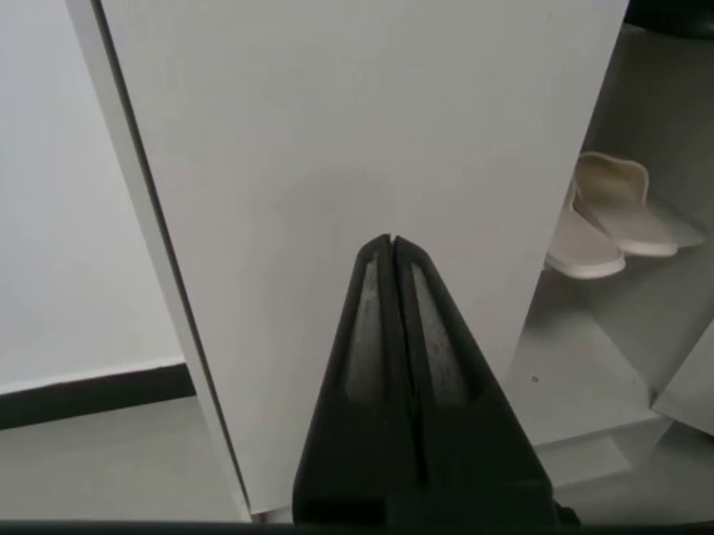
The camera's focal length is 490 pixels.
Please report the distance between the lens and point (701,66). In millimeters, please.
502
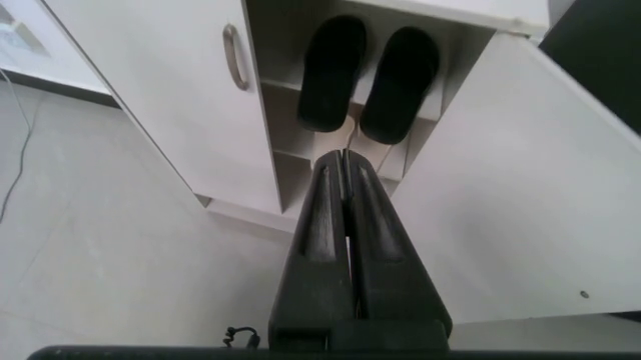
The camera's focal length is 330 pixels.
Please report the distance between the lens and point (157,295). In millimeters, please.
1075
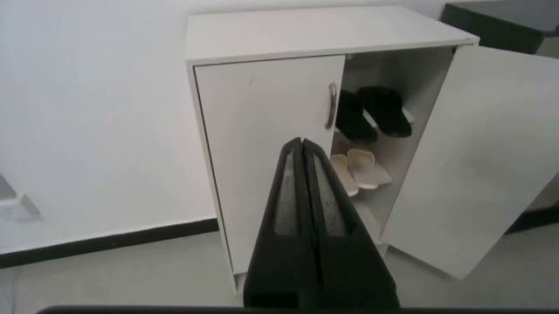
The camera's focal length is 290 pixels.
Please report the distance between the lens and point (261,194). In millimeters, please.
785
